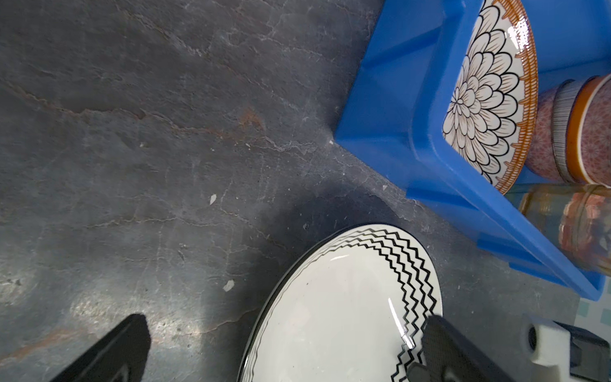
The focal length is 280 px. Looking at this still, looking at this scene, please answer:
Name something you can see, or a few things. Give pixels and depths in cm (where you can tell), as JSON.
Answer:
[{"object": "petal-pattern plate", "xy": [490, 86], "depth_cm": 33.7}, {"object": "white zigzag-rimmed plate", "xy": [331, 343], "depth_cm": 23.8}, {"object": "blue plastic bin", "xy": [417, 86]}]

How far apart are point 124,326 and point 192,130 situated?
11.8 cm

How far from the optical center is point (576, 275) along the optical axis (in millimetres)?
292

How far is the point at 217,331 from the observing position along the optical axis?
0.20 meters

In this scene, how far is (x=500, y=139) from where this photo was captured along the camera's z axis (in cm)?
34.2

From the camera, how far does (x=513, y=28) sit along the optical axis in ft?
1.02

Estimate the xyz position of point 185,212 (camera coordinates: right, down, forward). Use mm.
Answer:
(-79, 13, 175)

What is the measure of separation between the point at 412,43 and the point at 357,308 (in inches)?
7.86

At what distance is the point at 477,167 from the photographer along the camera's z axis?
0.33m

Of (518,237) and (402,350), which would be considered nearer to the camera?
(518,237)

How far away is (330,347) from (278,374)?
5.0cm

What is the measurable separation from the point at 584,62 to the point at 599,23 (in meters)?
0.06

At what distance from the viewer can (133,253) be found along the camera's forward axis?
16.0 cm

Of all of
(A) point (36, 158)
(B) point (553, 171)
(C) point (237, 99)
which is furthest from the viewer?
(B) point (553, 171)

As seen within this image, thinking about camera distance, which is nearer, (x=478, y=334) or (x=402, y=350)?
(x=402, y=350)

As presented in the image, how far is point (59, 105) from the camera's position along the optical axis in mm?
133

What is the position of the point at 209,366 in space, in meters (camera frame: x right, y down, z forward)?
(-0.068, 0.114, 0.195)

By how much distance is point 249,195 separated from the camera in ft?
0.65
